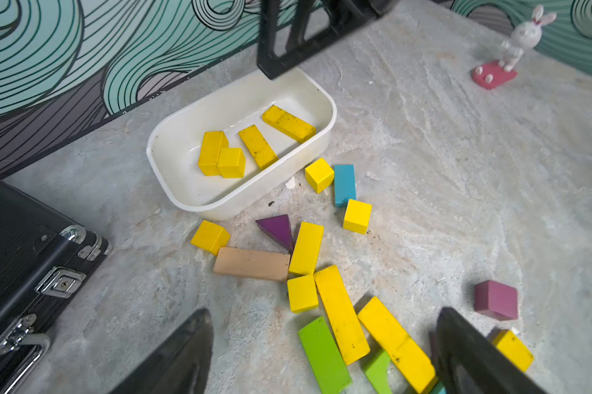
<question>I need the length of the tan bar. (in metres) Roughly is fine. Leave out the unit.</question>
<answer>0.09</answer>
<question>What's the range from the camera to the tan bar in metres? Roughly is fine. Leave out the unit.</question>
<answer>0.31</answer>
